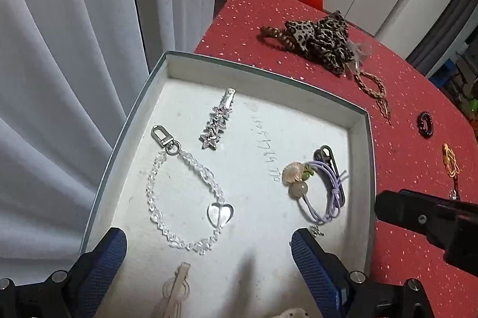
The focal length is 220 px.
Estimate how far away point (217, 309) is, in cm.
14.4
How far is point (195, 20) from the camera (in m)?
0.683
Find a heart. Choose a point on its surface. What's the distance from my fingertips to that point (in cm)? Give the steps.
Where the fingertips would meet: at (207, 226), depth ≈ 13.1 cm
Heart: at (225, 211), depth ≈ 17.0 cm
Forward = object depth − fingertip depth = 17.0 − 13.1 = 3.9 cm
Right of the fingertips ≈ 1.3 cm
Down from the fingertips ≈ -0.2 cm
Distance = √(forward² + right² + down²) = √(3.9² + 1.3² + (-0.2)²) = 4.1 cm
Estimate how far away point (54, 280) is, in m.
0.063
